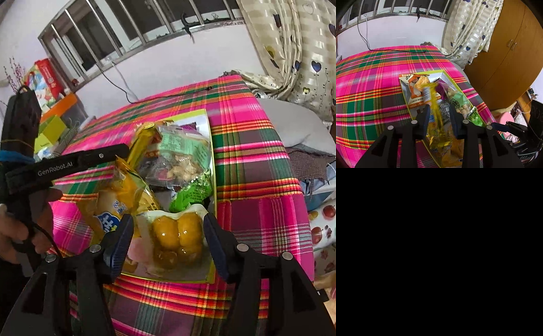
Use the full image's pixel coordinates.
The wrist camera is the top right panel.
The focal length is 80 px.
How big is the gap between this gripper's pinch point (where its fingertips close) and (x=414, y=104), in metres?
0.063

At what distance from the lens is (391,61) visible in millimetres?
280

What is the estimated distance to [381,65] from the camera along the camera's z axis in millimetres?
250

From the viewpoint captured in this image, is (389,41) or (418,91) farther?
(389,41)

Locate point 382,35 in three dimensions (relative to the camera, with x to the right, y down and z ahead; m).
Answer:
(-0.422, -0.386, 0.381)

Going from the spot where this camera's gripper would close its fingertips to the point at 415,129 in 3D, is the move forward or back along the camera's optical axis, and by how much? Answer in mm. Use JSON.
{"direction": "back", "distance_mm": 60}

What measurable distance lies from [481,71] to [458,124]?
93.9 cm

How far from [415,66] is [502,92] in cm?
88.0

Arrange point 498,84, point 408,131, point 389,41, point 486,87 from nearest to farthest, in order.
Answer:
point 408,131, point 389,41, point 498,84, point 486,87

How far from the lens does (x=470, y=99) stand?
26.4 cm

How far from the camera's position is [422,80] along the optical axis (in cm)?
17.9

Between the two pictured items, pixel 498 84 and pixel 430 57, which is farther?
pixel 498 84

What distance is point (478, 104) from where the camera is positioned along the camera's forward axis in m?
0.261

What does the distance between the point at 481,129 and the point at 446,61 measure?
377 millimetres

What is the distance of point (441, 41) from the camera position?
666 mm

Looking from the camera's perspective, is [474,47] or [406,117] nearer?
[406,117]

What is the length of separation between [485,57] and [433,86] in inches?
34.29

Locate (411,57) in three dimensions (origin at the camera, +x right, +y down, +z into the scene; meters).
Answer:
(-0.128, -0.138, 0.340)

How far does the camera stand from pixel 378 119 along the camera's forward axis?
13.7 centimetres

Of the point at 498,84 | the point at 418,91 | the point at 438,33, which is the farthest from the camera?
the point at 498,84

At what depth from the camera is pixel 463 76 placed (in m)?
0.348

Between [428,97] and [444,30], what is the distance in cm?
69.0

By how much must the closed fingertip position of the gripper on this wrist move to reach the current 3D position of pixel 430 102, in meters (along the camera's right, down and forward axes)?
(-0.016, -0.006, 0.017)

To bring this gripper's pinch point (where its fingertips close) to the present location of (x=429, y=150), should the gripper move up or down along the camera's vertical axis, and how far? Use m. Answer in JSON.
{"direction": "down", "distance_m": 0.092}

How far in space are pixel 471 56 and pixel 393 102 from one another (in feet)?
2.835

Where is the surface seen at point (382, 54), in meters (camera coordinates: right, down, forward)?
(-0.280, -0.157, 0.297)

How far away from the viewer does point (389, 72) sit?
0.241m
